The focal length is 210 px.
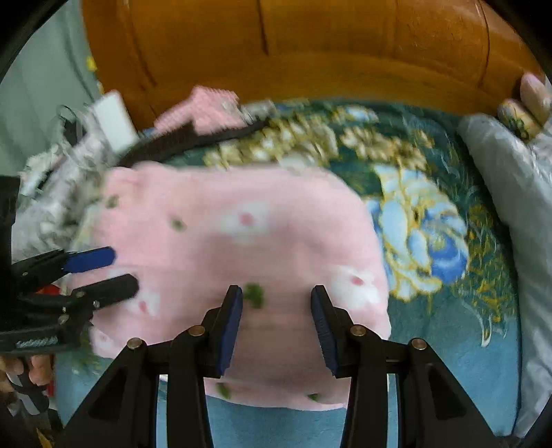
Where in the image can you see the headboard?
[310, 45]

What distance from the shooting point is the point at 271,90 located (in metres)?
0.417

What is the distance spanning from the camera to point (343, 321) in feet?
0.285

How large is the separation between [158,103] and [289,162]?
1.333ft

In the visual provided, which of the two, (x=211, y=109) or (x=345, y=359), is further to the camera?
(x=211, y=109)

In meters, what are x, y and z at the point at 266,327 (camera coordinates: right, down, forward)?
(-0.005, 0.060, 0.128)

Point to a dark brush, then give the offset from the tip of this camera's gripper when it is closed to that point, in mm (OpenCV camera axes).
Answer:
(179, 141), offset (-197, -232, 246)

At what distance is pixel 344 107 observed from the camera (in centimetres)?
39.9

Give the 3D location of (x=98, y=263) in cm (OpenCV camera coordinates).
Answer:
(-17.3, 2.7, 15.3)

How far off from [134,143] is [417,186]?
62.7cm

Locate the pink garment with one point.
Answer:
(241, 241)

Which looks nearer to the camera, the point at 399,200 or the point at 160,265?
the point at 160,265

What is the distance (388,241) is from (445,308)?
109 millimetres

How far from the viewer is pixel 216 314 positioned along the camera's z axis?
9.6 centimetres

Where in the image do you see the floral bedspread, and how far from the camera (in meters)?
(431, 214), 0.230 meters

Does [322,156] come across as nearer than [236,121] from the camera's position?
Yes

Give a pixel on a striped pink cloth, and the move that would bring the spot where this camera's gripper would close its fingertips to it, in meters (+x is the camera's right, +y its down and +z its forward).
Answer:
[204, 110], offset (-0.163, -0.324, 0.274)

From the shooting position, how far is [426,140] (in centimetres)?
31.6

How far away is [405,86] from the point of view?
0.364m

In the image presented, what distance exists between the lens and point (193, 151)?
0.362 m

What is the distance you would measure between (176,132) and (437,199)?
0.518 m

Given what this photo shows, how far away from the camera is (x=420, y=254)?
0.674ft
